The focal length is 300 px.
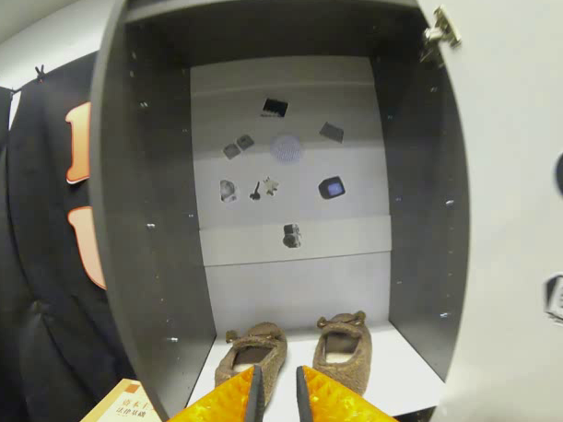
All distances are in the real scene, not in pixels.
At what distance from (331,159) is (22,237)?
1041 mm

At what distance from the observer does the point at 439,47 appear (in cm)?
24.1

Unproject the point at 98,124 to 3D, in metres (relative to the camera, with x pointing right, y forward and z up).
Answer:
(-0.167, 0.232, 0.097)

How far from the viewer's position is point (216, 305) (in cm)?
53.8

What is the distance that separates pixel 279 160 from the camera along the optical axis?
0.548m

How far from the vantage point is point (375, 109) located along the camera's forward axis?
0.547 m

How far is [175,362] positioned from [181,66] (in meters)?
0.549

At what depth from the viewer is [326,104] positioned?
551 millimetres

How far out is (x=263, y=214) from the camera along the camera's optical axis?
542mm

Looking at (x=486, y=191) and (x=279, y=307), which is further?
(x=279, y=307)

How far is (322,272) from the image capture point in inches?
21.17

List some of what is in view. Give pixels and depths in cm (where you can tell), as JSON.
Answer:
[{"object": "open shoe cabinet", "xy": [150, 205], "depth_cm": 34.1}, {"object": "small printed card", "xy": [125, 409], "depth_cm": 46.9}, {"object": "cabinet door", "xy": [537, 205]}, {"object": "metal hinge", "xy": [441, 29]}]

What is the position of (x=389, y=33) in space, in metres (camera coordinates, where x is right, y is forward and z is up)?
(0.165, 0.372, 0.324)

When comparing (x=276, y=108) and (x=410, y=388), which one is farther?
(x=276, y=108)

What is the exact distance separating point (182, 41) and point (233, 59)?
163 mm

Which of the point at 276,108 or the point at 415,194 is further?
the point at 276,108

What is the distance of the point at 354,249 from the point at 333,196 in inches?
4.59

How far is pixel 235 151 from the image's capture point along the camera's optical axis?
1.792 ft
